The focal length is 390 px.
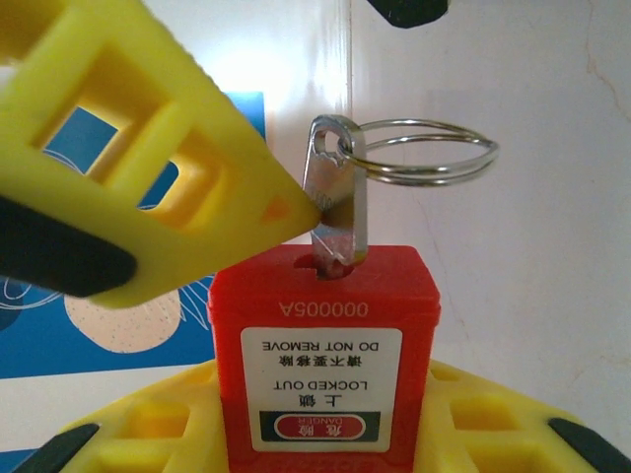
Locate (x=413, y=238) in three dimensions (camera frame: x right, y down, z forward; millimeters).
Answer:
(85, 3, 339)

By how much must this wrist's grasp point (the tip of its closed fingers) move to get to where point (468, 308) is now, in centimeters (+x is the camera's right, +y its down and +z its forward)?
(9.6, 1.2, 15.2)

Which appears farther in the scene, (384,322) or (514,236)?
(514,236)

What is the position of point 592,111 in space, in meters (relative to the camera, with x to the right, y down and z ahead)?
(0.103, -0.047, 0.144)

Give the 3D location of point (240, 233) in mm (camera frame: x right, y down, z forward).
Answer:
(-11, 0, 55)

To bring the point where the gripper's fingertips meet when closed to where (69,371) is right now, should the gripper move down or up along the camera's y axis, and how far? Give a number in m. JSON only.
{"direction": "down", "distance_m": 0.178}

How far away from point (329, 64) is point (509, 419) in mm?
573

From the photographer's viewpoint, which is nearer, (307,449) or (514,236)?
(307,449)

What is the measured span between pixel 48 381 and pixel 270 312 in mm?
708

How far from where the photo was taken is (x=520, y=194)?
188 millimetres

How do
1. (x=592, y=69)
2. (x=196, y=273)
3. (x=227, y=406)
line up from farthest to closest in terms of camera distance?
(x=592, y=69)
(x=227, y=406)
(x=196, y=273)

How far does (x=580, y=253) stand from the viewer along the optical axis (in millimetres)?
152

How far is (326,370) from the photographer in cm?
6.7

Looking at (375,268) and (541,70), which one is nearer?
(375,268)

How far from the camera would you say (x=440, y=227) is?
0.282 meters

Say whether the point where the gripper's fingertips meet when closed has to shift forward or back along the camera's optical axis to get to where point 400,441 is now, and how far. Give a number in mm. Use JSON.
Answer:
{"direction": "back", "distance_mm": 20}

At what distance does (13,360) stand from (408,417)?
0.722 metres

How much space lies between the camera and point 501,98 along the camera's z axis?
200mm

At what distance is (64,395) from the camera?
1.987 feet

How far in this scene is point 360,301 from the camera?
62mm

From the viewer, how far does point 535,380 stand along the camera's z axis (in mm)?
183

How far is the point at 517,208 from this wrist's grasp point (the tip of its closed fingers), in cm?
14.7

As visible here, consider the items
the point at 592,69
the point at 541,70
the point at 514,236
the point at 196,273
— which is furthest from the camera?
the point at 514,236

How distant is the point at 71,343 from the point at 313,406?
2.165 feet

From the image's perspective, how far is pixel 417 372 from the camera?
0.068 metres

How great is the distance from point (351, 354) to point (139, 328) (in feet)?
2.024

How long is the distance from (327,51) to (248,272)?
1.848 ft
